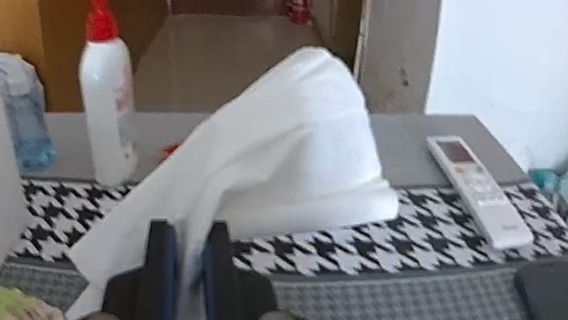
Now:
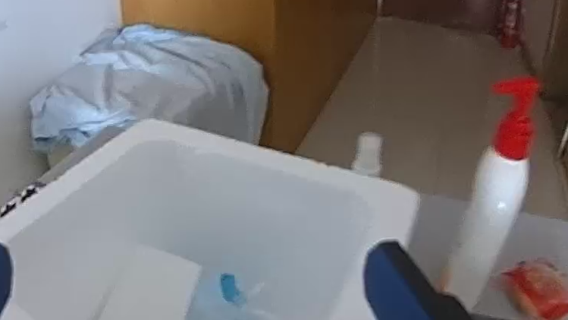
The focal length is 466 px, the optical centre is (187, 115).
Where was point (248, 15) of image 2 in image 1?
[17, 23]
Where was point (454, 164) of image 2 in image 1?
hidden
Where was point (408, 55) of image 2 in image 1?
[197, 45]
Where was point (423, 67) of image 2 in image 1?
[211, 53]
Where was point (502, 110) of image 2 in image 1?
hidden
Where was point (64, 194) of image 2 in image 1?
out of view
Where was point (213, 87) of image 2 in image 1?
out of view
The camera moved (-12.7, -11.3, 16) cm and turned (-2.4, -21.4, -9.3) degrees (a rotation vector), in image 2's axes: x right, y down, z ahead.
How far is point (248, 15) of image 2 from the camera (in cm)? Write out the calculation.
Same point in image 1: (17, 23)
Lens distortion: too large to triangulate
Estimated depth ≈ 142.1 cm
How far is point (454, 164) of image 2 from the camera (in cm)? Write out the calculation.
Same point in image 1: hidden, so can't triangulate
Estimated depth ≈ 172.6 cm
